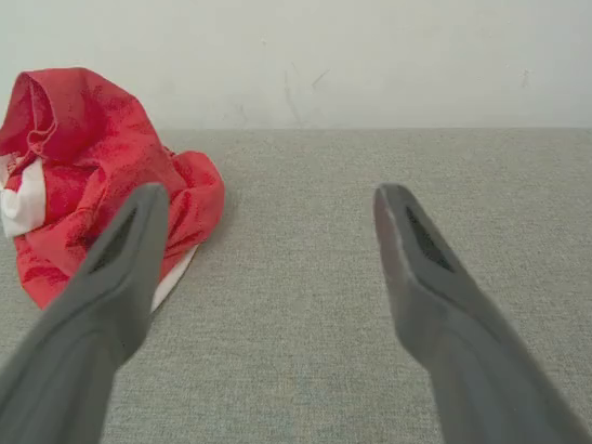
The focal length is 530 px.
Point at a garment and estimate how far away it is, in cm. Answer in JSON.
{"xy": [79, 149], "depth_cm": 30.2}
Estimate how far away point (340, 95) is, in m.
0.618
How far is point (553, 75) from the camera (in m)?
0.583
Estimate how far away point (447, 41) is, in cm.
57.2
